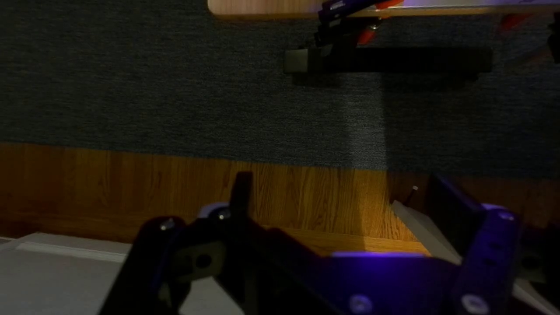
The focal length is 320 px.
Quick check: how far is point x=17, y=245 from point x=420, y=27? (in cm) 164.1
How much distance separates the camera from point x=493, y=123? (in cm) 105.8
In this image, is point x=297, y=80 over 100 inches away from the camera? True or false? False
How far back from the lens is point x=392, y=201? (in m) 1.183
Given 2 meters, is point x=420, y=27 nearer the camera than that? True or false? True
